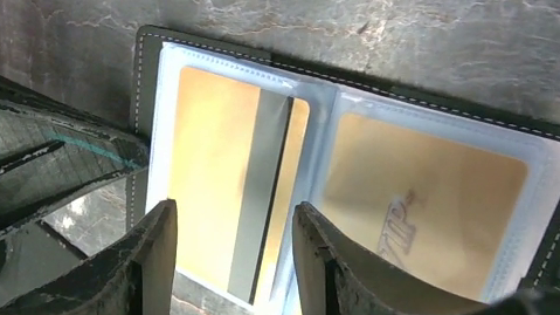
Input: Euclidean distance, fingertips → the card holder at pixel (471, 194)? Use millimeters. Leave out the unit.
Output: 72
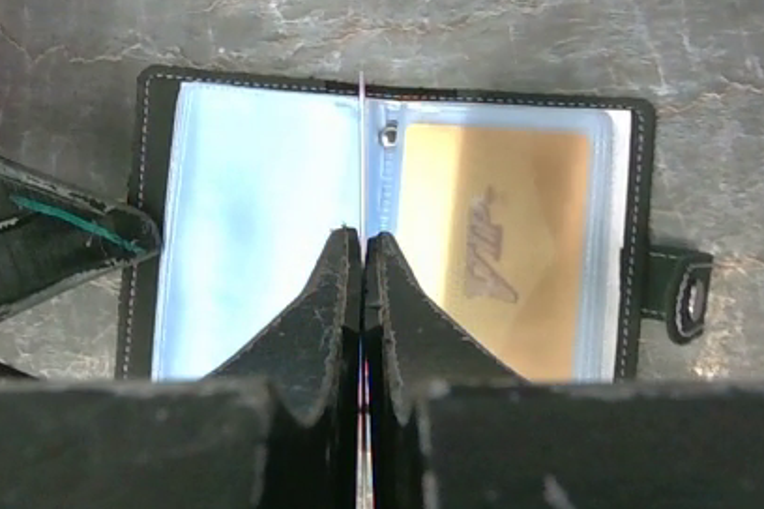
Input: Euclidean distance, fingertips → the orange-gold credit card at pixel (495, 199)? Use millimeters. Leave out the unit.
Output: 75
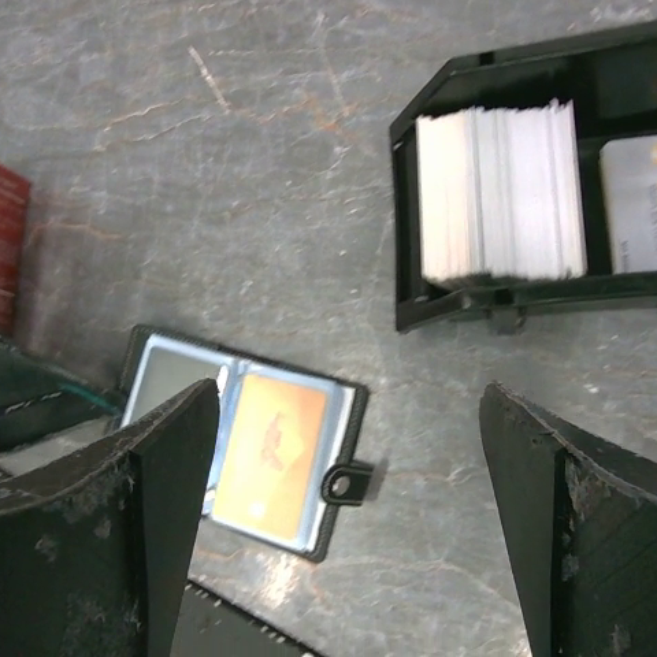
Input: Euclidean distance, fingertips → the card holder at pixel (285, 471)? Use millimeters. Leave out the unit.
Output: 176
